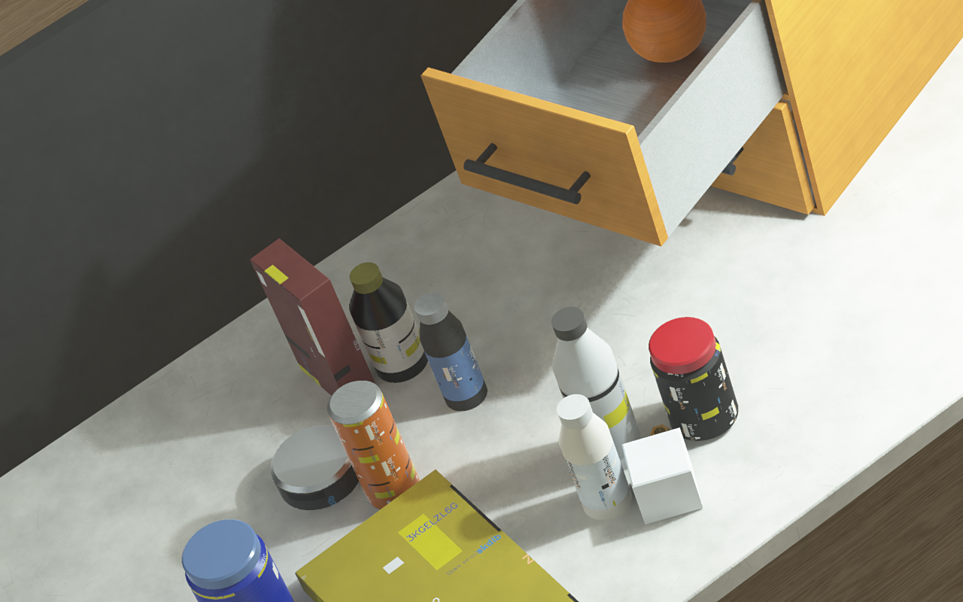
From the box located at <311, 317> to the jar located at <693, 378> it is 1.2 feet.
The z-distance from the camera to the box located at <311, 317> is 8.3 feet.
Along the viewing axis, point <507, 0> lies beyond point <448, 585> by 1.7 feet.
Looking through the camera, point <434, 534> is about 8.0 feet away.
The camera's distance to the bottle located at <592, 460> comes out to 7.8 feet.
